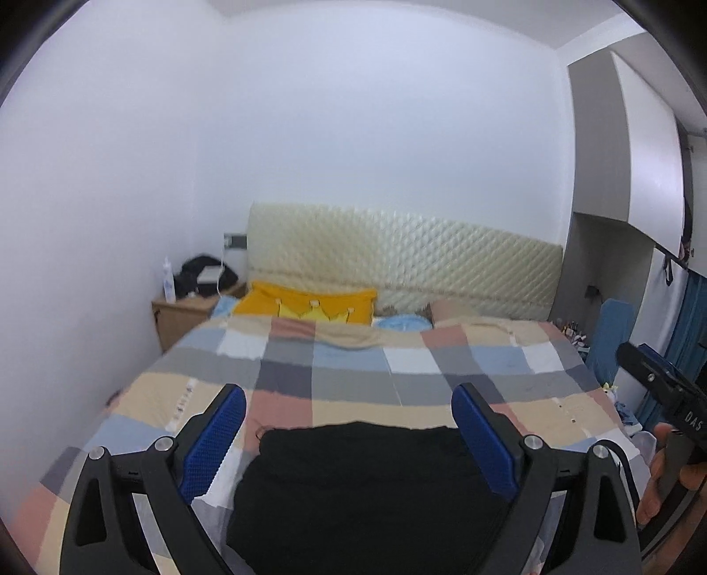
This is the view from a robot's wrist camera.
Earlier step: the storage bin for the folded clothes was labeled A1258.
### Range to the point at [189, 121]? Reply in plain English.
About 111.0 cm from the camera.

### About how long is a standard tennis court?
A standard tennis court is about 23.77 meters long.

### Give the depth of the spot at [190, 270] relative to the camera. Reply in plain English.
Depth: 140.3 cm.

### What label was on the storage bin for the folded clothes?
The storage bin was labeled A1258.

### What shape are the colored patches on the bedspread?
The patches on the bedspread are rectangular.

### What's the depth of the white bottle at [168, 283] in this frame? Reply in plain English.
Roughly 114.9 cm.

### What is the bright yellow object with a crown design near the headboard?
A pillow

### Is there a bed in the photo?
Yes, there is a bed in the photo.

